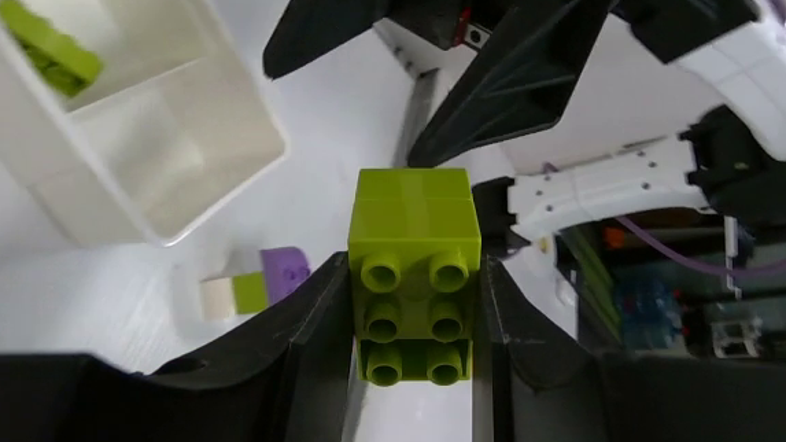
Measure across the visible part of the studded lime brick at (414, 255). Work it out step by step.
True size ≈ 5.8 cm
Edge pixels: (414, 169), (414, 379)
Apparent size = 379 − 169 = 210 px
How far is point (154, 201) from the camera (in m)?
0.41
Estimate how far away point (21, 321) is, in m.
0.32
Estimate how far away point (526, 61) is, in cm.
19.4
